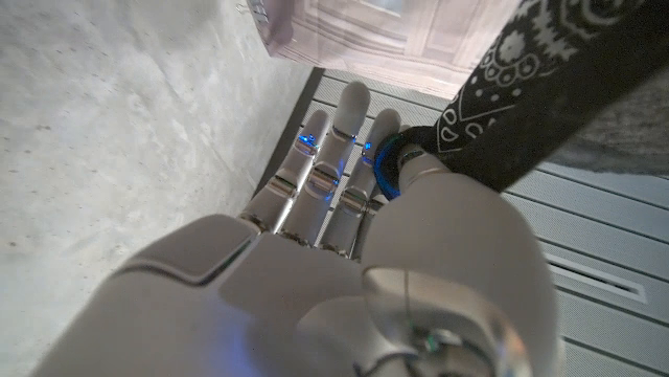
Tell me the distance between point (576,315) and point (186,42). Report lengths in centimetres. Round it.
Around 181 cm.

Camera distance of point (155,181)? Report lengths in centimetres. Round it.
60 cm from the camera.

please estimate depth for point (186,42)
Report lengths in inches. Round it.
Roughly 23 in from the viewpoint.

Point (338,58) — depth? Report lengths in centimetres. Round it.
Looks like 54 cm.

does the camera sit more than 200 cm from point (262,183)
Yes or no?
no

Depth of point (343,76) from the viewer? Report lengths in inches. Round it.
The depth is 60 in.

